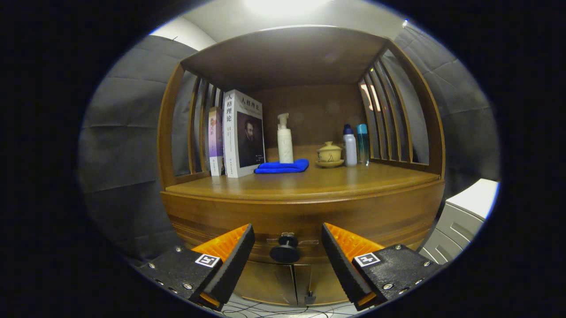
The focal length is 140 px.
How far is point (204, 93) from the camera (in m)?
0.354
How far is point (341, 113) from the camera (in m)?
0.503
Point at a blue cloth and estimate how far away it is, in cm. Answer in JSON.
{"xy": [270, 167], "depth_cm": 39.8}
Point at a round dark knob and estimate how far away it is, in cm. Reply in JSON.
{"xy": [284, 253], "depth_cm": 13.8}
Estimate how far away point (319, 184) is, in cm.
22.5
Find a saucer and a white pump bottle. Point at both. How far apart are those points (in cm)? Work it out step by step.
Saucer: pixel (334, 164), depth: about 39.4 cm
White pump bottle: pixel (284, 131), depth: about 43.4 cm
Offset across the image: about 18.4 cm
Depth offset = 43.4 - 39.4 = 4.0 cm
Total distance = sqrt(offset across the image^2 + depth offset^2) = sqrt(18.4^2 + 4.0^2) = 18.8 cm
